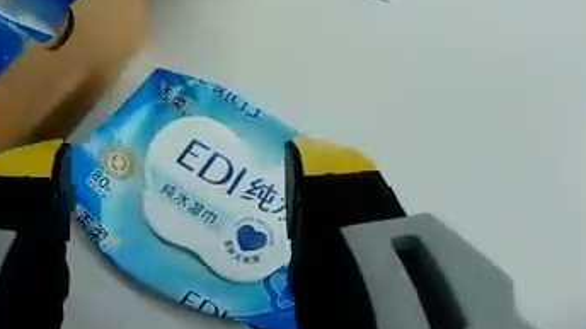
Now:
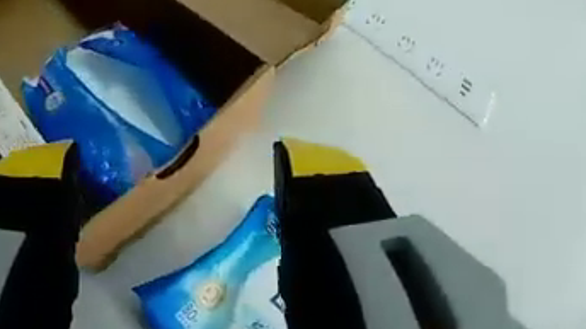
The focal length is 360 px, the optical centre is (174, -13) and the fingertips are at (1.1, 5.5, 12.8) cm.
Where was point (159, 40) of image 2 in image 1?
out of view
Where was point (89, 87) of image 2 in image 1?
[1, 14]
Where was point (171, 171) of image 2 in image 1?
[58, 44]
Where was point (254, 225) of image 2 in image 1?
[149, 93]
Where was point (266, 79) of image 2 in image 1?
out of view
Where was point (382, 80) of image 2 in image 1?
out of view
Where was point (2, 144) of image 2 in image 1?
out of view
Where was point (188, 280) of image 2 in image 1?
[90, 145]
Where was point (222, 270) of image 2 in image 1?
[124, 137]
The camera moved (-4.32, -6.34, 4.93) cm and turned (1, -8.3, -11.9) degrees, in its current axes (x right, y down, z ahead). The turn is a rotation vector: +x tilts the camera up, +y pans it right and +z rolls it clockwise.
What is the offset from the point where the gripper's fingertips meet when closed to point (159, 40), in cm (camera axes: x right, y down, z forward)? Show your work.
Same point in image 1: out of view, so can't triangulate
Depth ~ 26.1 cm
Right of the camera = (x - centre x) * depth / focal length = (159 - 174) * 26.1 / 360 = -1.1 cm
Down from the camera = (y - centre y) * depth / focal length = (40 - (-13)) * 26.1 / 360 = 3.8 cm
Offset = (right, down, depth) - fingertips = (-1.1, 3.8, 26.1) - (1.1, 5.5, 12.8) = (-2.2, -1.7, 13.3) cm
Would closing now pinch that exact spot? no
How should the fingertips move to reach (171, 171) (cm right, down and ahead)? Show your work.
Same point in image 1: (58, 44)
Lens distortion: too large to triangulate
Depth ~ 15.7 cm
Right of the camera ~ -0.1 cm
Down from the camera ~ 8.9 cm
Offset = (right, down, depth) - fingertips = (-0.1, 8.9, 15.7) - (1.1, 5.5, 12.8) = (-1.2, 3.4, 2.9) cm
Would closing now pinch that exact spot? no
